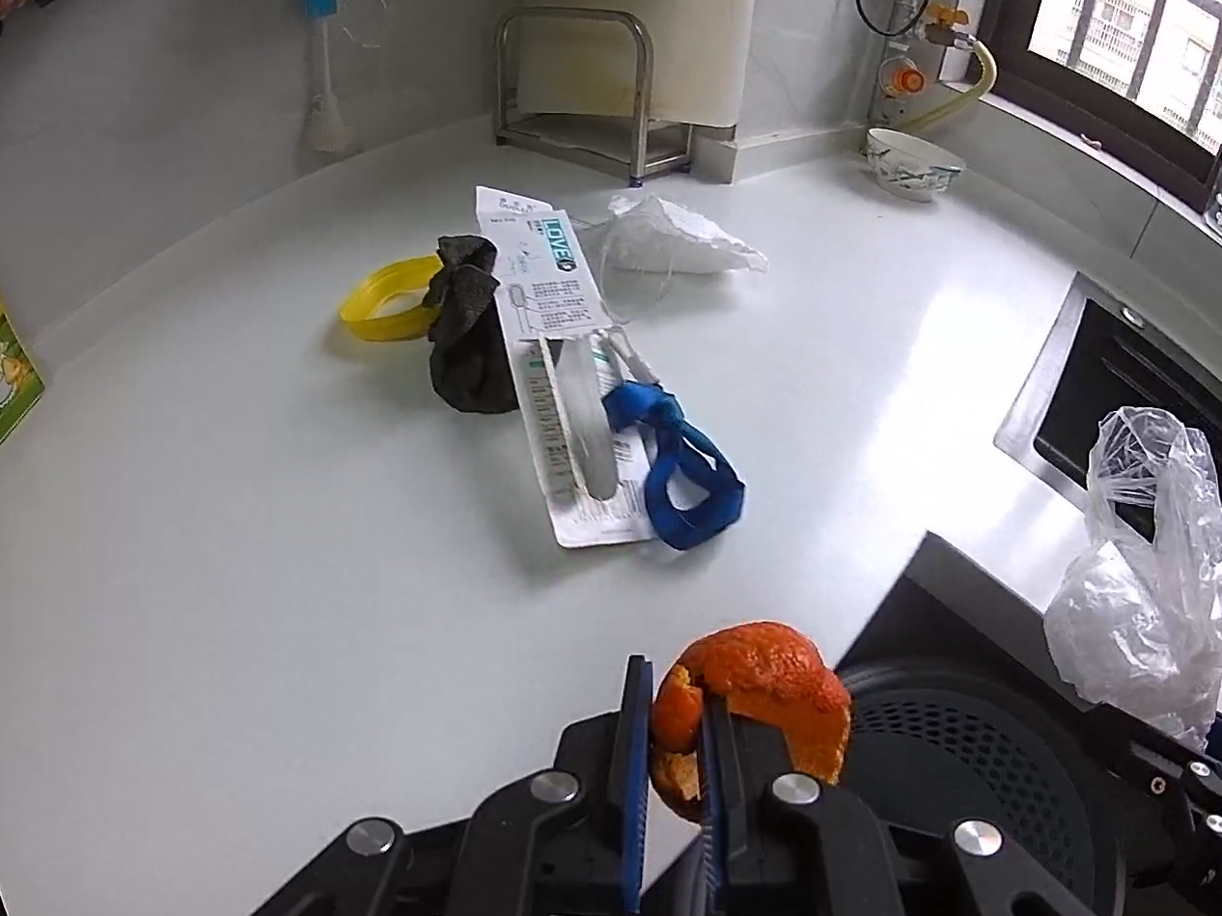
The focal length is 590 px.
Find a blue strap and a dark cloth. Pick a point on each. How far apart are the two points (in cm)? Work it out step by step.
Blue strap: pixel (685, 450), depth ~ 26.6 cm
Dark cloth: pixel (471, 375), depth ~ 27.4 cm
Offset in the image plane ~ 11.2 cm
Depth offset = 27.4 - 26.6 = 0.8 cm
Total distance = sqrt(offset in the image plane**2 + depth offset**2) = sqrt(11.2**2 + 0.8**2) = 11.2 cm
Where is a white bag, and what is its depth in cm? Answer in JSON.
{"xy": [1136, 624], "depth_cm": 13.6}
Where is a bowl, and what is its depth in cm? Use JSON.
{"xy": [911, 167], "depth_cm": 51.2}
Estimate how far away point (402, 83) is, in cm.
42.0
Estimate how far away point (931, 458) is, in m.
0.301
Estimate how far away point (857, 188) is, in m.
0.554
